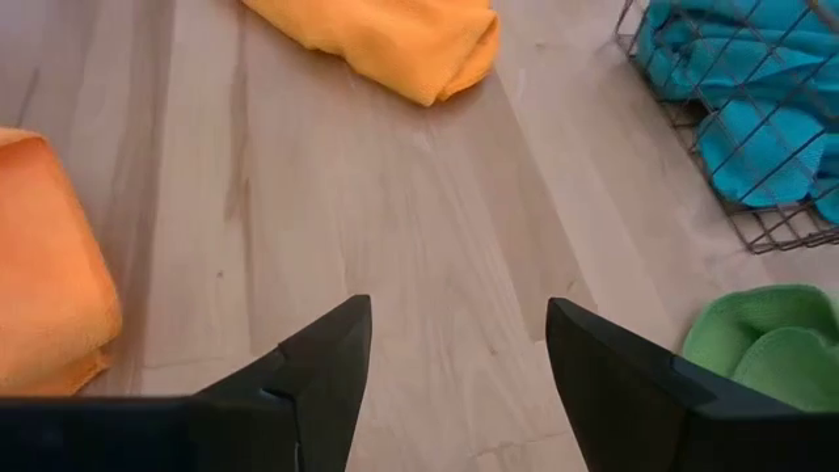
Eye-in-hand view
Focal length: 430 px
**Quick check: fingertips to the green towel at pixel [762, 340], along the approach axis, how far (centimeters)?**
10.8 centimeters

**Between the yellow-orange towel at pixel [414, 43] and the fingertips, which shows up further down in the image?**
The fingertips

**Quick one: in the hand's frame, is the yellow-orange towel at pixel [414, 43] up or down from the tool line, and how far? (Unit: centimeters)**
Up 7.8 centimeters

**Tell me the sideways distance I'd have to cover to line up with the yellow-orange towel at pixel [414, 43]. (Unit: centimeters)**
Left 1.5 centimeters

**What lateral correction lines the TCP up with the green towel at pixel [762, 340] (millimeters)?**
Right 183 millimeters

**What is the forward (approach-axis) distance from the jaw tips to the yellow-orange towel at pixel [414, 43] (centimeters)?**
21.0 centimeters

